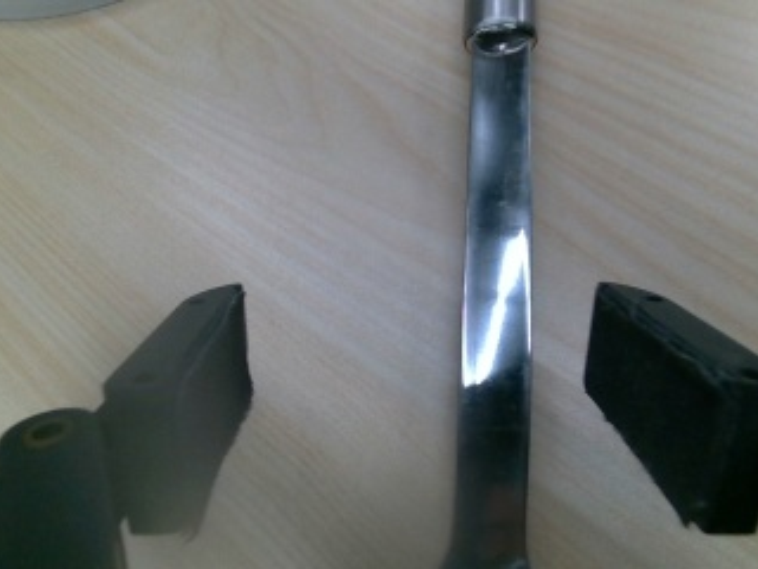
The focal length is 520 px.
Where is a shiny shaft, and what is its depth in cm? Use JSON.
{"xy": [491, 477], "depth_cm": 12.2}
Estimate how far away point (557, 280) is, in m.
0.139
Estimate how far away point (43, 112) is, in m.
0.175
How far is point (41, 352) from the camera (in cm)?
14.8
